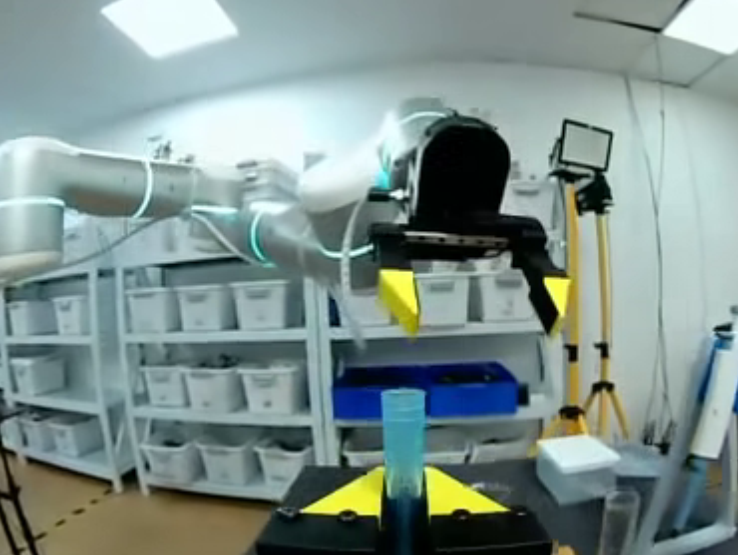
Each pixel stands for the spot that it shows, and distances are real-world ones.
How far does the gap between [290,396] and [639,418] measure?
212.5 centimetres

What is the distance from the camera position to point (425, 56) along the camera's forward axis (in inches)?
97.45

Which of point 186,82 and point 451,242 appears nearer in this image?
point 451,242

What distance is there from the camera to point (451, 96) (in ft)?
8.152

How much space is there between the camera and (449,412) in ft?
5.864

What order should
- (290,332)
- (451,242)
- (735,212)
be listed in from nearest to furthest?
(451,242)
(290,332)
(735,212)

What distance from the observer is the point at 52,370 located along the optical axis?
2.437 metres

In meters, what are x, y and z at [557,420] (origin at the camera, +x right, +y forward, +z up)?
(0.844, 1.679, -0.633)

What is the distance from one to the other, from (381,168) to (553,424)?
166.6 cm

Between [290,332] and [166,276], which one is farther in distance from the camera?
[166,276]

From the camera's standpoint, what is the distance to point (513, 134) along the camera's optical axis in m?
2.418

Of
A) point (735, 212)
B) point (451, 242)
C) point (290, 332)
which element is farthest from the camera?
point (735, 212)

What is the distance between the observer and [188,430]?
2.265 m

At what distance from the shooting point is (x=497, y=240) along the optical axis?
30.5cm

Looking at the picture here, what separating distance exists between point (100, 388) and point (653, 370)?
340.4 centimetres

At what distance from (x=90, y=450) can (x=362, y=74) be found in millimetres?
3141

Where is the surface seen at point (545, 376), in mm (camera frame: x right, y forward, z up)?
(996, 2188, -549)

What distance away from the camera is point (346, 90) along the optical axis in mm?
2576

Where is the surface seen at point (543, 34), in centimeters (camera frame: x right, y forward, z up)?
(100.2, 208.5, 149.8)

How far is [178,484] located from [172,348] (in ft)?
2.971

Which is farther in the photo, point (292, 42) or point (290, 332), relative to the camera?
point (292, 42)

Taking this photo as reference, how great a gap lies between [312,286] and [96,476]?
2.076 m

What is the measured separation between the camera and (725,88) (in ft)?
6.947
